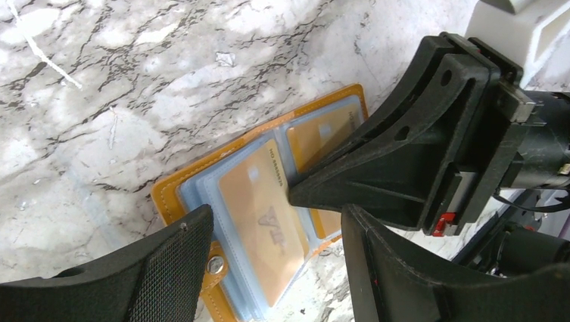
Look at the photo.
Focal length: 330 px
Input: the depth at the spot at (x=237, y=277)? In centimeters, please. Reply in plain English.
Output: Close to 17.2 centimeters.
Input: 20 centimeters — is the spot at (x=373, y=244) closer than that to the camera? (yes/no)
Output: yes
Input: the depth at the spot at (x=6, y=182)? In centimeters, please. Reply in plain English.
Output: 14.1 centimeters from the camera.
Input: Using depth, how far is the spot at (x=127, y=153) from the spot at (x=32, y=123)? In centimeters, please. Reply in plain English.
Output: Straight line: 3.9 centimeters.
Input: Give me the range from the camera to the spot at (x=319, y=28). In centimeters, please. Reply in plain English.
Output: Depth: 21.3 centimeters.
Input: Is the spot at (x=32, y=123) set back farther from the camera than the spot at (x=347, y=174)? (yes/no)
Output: no
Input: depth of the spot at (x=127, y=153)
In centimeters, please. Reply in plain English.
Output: Roughly 16.4 centimeters from the viewpoint.
